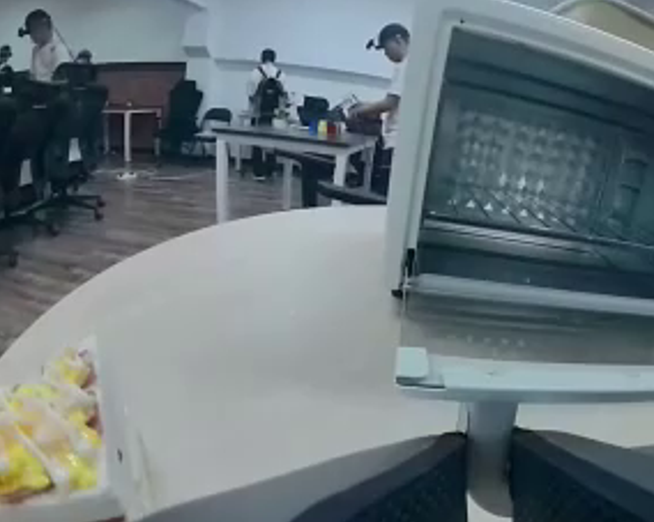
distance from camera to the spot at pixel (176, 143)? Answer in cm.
499.5cm.
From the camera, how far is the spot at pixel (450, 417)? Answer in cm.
19.5cm.
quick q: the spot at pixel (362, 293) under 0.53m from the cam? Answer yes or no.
Yes.
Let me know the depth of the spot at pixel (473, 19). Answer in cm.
21.3cm.
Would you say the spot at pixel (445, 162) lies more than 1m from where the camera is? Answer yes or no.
No.
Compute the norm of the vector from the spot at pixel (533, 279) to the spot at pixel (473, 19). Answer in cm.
24.5cm.
